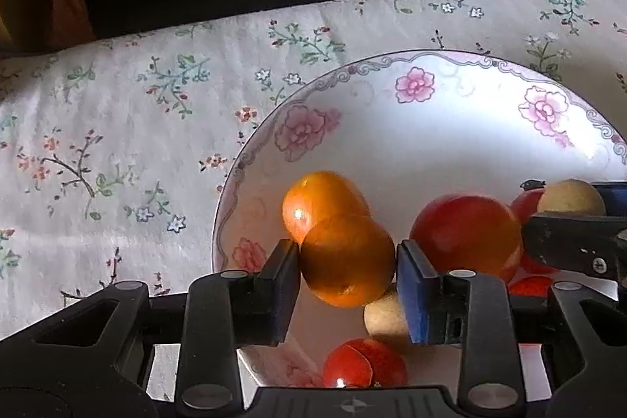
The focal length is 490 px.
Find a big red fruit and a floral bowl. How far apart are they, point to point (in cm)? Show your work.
Big red fruit: pixel (466, 239), depth ≈ 15.9 cm
Floral bowl: pixel (418, 98), depth ≈ 23.2 cm
Gap across the image ≈ 5.4 cm
Depth gap = 23.2 − 15.9 = 7.3 cm
Distance = √(gap across the image² + depth gap²) = √(5.4² + 7.3²) = 9.1 cm
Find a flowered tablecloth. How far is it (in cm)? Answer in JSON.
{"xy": [63, 157], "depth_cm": 23.7}
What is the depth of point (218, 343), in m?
0.074
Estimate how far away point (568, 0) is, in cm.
30.1
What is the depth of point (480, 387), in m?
0.061
